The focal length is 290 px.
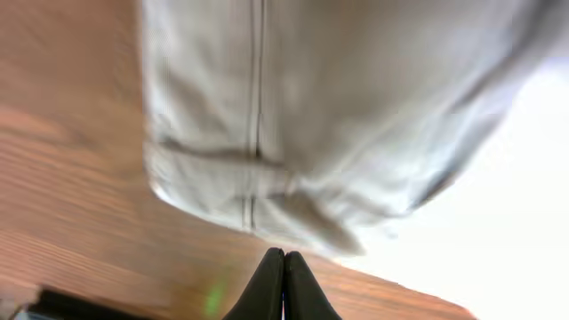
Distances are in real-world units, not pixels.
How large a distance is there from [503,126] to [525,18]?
0.039m

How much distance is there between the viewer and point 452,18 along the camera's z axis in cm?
9.6

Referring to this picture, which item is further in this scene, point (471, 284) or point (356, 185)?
point (471, 284)

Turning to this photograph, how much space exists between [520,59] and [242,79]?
102mm

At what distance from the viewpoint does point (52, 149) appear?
0.165 metres

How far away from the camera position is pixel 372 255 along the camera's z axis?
6.56 inches

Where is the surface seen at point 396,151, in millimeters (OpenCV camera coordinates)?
(49, -4, 126)

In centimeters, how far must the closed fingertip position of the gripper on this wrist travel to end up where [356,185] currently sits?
6.1

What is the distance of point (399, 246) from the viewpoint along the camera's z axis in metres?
0.159

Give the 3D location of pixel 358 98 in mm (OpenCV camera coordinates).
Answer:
(29, -25, 116)

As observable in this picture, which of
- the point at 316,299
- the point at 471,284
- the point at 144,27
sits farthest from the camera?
the point at 471,284

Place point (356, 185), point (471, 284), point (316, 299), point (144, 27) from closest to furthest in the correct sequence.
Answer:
point (316, 299)
point (144, 27)
point (356, 185)
point (471, 284)

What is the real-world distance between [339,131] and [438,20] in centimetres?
5.3

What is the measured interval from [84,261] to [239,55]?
22.3 cm

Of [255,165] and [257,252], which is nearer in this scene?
[255,165]

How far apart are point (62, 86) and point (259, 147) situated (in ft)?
0.330

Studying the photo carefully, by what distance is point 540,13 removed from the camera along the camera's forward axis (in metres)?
0.092

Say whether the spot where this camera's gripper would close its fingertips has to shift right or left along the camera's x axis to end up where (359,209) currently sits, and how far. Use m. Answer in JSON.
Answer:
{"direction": "right", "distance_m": 0.039}

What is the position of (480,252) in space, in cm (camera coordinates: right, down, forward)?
(10.4, 4.9, 15.3)

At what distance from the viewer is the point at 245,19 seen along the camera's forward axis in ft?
0.351

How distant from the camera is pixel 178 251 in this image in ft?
0.654

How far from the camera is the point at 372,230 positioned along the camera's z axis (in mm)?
155

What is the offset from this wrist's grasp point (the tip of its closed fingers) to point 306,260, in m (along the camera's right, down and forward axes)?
(0.014, 0.028, 0.083)

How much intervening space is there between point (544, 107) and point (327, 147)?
3.26 inches

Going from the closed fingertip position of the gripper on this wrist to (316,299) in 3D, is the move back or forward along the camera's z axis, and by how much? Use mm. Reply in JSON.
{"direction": "back", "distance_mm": 33}

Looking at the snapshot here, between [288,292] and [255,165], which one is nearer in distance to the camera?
[288,292]

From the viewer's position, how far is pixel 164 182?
0.162 metres
